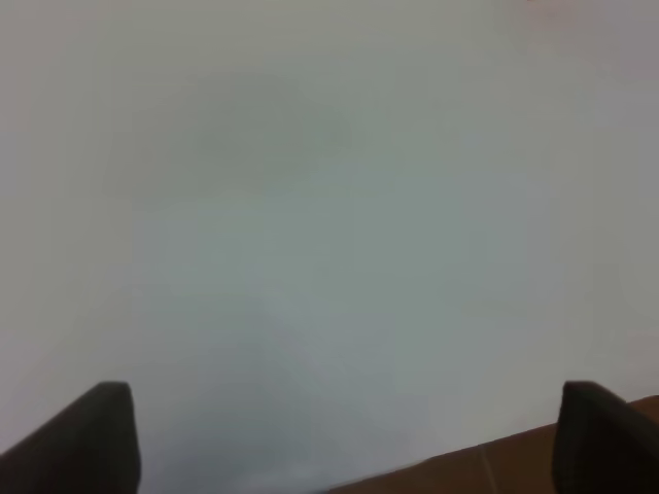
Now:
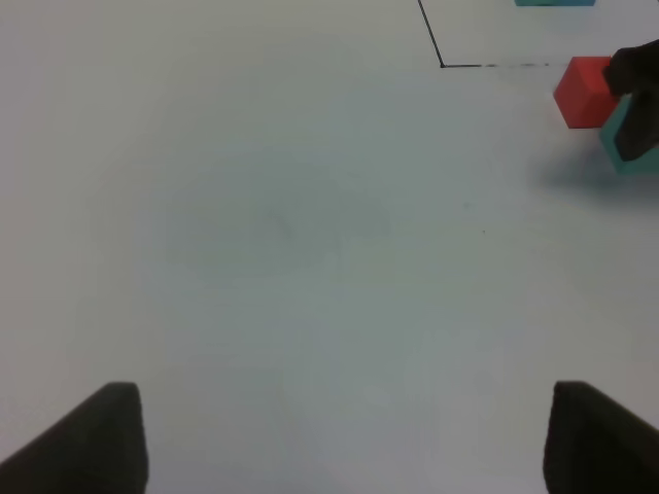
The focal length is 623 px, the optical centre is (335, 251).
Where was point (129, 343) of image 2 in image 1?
[85, 299]
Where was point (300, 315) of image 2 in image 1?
[264, 247]
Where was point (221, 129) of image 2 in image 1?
[149, 44]
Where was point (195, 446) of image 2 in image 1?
[172, 397]
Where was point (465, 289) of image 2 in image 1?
[434, 197]
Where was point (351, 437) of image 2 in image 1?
[331, 367]
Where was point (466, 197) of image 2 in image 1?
[427, 93]
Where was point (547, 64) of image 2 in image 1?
out of view
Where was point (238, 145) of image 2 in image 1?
[171, 62]
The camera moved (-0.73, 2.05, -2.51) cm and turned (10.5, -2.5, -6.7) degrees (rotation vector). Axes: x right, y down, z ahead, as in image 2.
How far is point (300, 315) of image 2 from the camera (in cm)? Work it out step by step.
Match in image 1: (264, 247)
Lens distortion: small
With the camera's turn undone = (264, 247) rotated by (-10.5, 2.5, 6.7) degrees = (285, 355)
Disparity in y = 355 - 315 = 40 px
Pixels from centre = 355 - 251 = 104 px
Depth = (focal length * move down - pixels from centre * move ahead) / disparity = (623 * 2.05 - 104 * (-2.51)) / 40 = (1277.15 - (-261.04)) / 40 = 1538.19 / 40 = 38.5 cm
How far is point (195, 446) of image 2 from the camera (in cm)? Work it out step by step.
Match in image 1: (172, 397)
Lens distortion: small
With the camera's turn undone = (172, 397) rotated by (-10.5, 2.5, 6.7) degrees = (168, 502)
Disparity in y = 502 - 446 = 56 px
Pixels from centre = 502 - 251 = 251 px
Depth = (focal length * move down - pixels from centre * move ahead) / disparity = (623 * 2.05 - 251 * (-2.51)) / 56 = (1277.15 - (-630.01)) / 56 = 1907.16 / 56 = 34.1 cm
